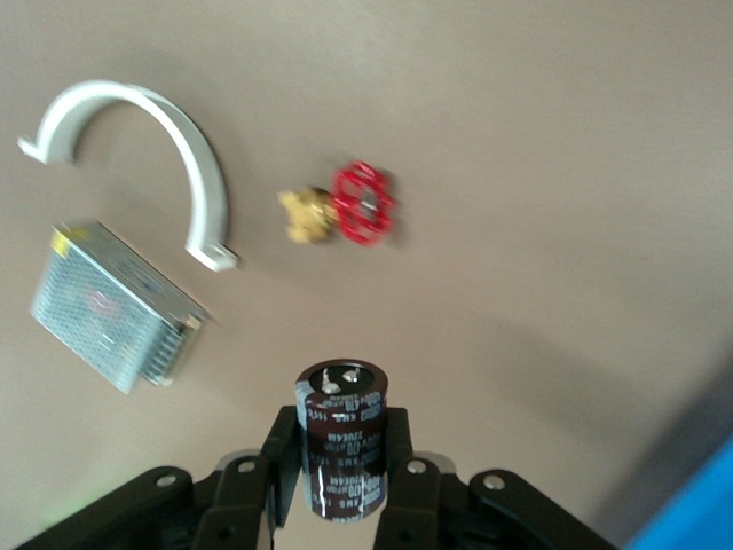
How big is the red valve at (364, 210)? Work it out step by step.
True span ≈ 5.1 cm
Opposite edges: (354, 161), (372, 244)
Apparent span = √((372 − 354)² + (244 − 161)²) = 85 px
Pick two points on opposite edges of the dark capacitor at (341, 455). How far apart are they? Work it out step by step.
True span ≈ 5.1 cm
Opposite edges: (341, 360), (341, 521)
Apparent span = 521 − 360 = 161 px
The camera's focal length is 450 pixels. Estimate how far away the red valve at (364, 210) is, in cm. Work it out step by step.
Distance = focal length × true span ÷ apparent span = 450 × 5.1 ÷ 85 = 27.0 cm
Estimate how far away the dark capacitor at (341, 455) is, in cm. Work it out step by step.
Distance = focal length × true span ÷ apparent span = 450 × 5.1 ÷ 161 = 14.3 cm
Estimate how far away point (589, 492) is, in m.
0.320
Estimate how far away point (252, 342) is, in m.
0.373
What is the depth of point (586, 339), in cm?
28.8
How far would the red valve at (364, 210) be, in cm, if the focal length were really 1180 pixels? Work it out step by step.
Distance = focal length × true span ÷ apparent span = 1180 × 5.1 ÷ 85 = 70.8 cm
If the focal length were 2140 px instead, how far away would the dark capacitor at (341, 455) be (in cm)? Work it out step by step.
Distance = focal length × true span ÷ apparent span = 2140 × 5.1 ÷ 161 = 67.8 cm
